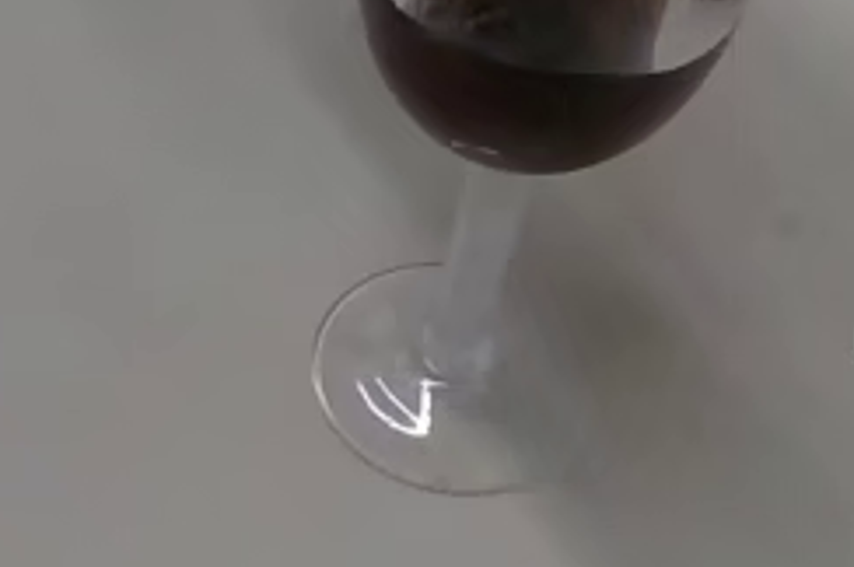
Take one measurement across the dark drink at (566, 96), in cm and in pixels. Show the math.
True size ≈ 5.1 cm
Edges: (377, 58), (669, 118)
Size in the image = √((669 − 377)² + (118 − 58)²) = 298 px
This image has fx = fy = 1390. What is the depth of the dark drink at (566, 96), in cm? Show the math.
Depth = focal length × true size / size in the image = 1390 × 5.1 / 298 = 23.8 cm
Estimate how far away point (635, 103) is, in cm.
23.0
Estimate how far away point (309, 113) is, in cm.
39.8
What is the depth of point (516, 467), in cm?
32.2
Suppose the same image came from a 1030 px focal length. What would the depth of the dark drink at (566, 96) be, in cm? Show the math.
Depth = focal length × true size / size in the image = 1030 × 5.1 / 298 = 17.6 cm
